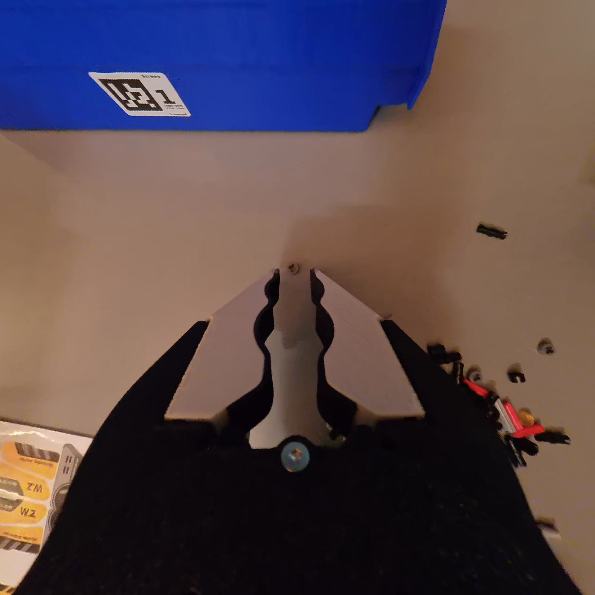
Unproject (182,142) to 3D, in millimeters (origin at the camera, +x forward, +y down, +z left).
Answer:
(172, -107, 79)

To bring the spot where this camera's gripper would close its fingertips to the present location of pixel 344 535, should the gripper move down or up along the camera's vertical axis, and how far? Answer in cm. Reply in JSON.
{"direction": "down", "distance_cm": 5.4}

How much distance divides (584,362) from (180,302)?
0.25 metres

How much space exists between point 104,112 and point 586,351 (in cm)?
32.8

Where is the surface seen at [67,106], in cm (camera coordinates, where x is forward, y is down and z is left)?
(15.1, -11.5, 13.9)

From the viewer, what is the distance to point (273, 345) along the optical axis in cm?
16.1

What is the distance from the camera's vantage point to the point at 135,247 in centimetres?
16.9

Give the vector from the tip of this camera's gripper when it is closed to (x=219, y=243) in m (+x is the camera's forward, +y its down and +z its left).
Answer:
(0.014, -0.021, 0.052)

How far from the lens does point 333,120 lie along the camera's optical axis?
15.4cm

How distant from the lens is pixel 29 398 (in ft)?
0.54

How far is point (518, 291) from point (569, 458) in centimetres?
10.2

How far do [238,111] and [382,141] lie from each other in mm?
94

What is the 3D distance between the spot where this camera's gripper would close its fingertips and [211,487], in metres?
0.12

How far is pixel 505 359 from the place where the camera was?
15.3 cm

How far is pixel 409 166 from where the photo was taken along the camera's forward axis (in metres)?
0.16

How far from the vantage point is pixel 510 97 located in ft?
0.53

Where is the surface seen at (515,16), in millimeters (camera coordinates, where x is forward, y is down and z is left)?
(166, -186, -145)

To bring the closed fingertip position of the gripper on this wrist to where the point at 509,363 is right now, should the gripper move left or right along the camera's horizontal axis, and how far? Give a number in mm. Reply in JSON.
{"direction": "right", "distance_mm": 129}

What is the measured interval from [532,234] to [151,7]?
22.3 cm

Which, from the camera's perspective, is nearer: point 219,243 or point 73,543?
point 73,543

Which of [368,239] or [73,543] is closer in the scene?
[73,543]

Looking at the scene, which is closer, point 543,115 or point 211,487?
point 211,487

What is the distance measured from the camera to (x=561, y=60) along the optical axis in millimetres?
162

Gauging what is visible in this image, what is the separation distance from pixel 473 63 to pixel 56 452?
1.232 ft

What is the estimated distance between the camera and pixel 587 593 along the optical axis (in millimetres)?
142
